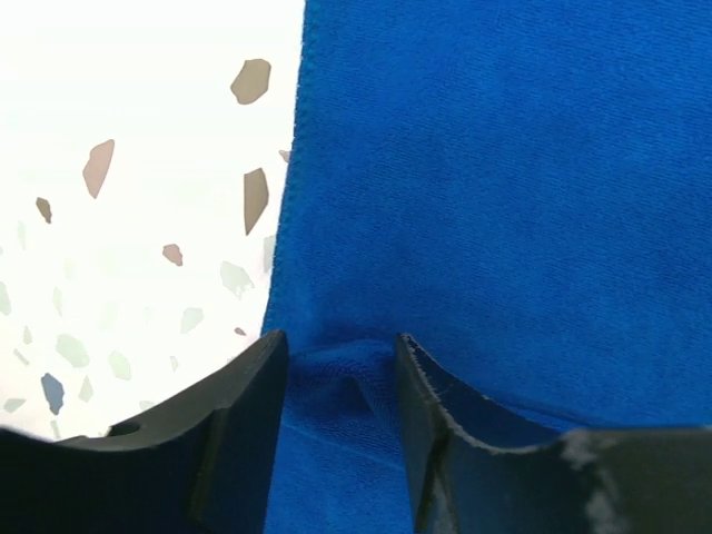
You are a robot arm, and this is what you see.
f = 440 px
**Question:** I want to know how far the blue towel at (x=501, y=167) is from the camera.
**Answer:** Somewhere near 15 centimeters.

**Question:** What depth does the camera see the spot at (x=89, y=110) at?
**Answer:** 18 centimeters or so.

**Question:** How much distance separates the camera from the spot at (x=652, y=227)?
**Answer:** 14 centimeters.

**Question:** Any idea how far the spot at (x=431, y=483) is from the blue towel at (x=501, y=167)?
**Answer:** About 11 centimeters, straight-line.

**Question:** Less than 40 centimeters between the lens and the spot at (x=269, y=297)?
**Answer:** yes

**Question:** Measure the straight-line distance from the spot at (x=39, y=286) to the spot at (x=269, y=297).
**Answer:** approx 12 centimeters

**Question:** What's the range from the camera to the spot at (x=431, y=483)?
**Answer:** Around 7 centimeters.

